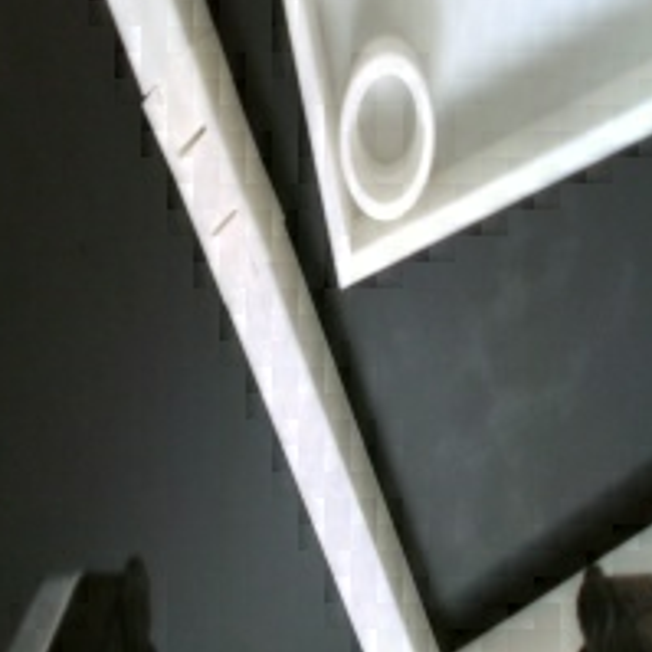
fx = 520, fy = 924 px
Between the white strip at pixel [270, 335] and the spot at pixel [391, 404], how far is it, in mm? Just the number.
63

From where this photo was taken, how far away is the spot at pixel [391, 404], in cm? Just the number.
23.2

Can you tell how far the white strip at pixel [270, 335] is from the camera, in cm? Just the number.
20.0

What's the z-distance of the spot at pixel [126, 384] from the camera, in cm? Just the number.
24.5

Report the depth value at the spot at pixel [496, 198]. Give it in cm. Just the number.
17.6

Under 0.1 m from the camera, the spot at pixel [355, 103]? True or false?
False.

